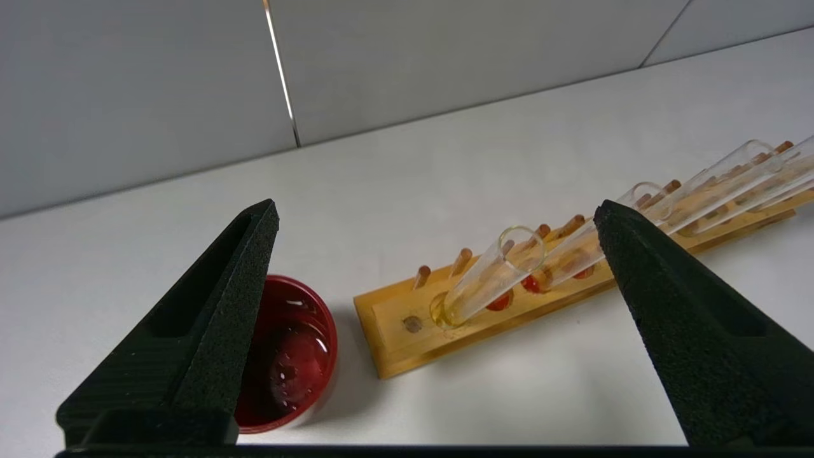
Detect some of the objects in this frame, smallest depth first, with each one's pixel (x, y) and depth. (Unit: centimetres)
wooden test tube rack: [400, 333]; 22.8 cm
clear test tube: [581, 250]; 26.3 cm
red cup: [289, 369]; 28.9 cm
clear test tube: [795, 174]; 30.5 cm

